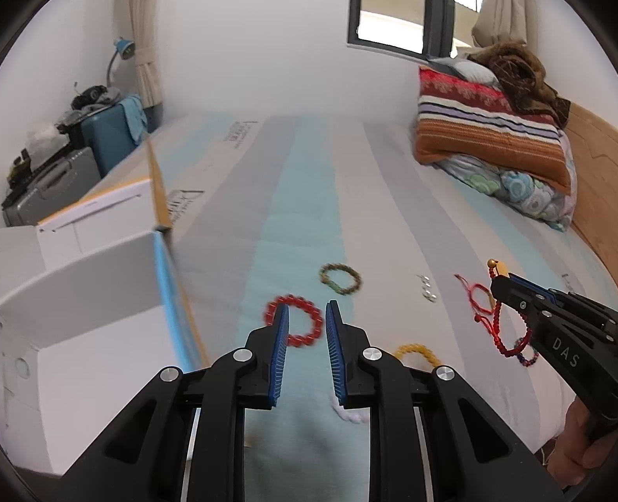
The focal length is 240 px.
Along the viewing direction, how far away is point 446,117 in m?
0.666 metres
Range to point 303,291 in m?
0.332 metres
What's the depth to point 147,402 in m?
0.047 metres
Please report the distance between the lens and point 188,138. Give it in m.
0.820 metres
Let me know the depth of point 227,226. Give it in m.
0.438 metres
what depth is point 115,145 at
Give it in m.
0.715 metres
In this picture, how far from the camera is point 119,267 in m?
0.222 metres
